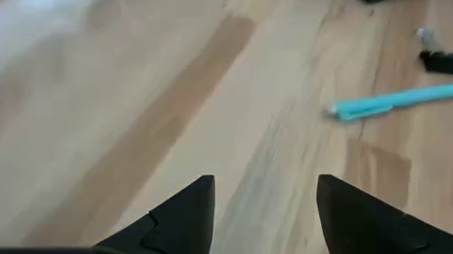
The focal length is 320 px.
**Question:** lateral offset of the teal pen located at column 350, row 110 from the gripper fingers?
A) left by 6 cm
B) right by 6 cm
**Answer:** B) right by 6 cm

**Question:** How far must I push the gripper forward so the fingertips line up with the teal pen?
A) 10 cm
B) 1 cm
C) 2 cm
D) 5 cm
**Answer:** A) 10 cm

